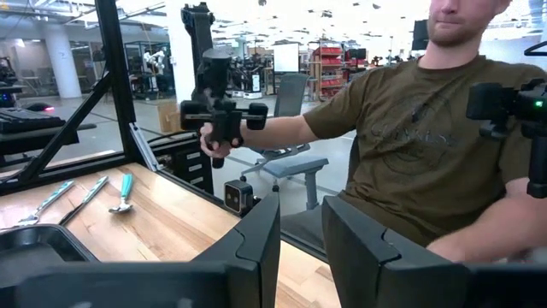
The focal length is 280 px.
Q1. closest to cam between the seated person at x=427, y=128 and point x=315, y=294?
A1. Point x=315, y=294

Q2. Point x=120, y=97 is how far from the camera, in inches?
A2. ~26.7 inches

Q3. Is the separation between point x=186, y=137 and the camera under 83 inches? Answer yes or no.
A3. Yes

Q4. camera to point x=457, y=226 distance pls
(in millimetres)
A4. ~509 millimetres

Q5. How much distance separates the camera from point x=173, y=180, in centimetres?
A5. ~61.3 centimetres

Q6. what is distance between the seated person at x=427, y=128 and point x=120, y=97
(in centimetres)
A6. ~69.7 centimetres

